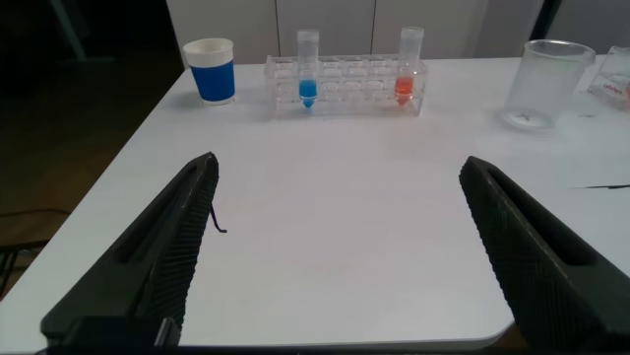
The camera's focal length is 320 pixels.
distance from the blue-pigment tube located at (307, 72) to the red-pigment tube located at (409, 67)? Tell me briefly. It's about 5.9 in.
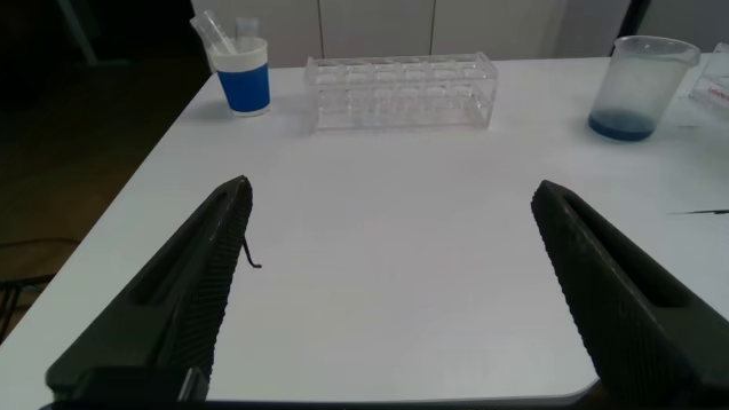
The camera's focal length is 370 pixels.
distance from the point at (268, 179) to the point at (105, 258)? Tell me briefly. It's about 6.7 in.
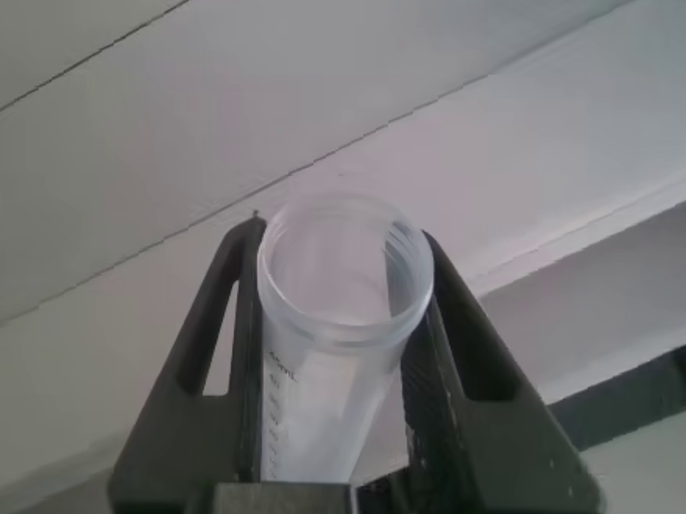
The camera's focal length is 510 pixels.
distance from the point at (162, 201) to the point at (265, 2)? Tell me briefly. It's about 17.8 in.
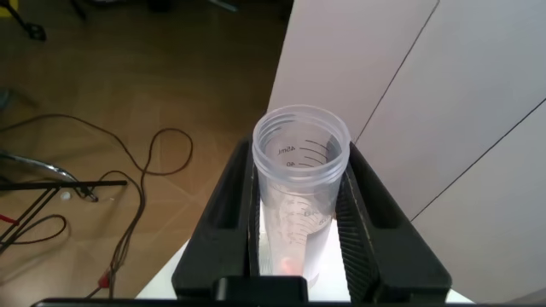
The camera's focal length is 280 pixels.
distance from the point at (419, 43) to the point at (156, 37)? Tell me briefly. It's about 81.2 in.
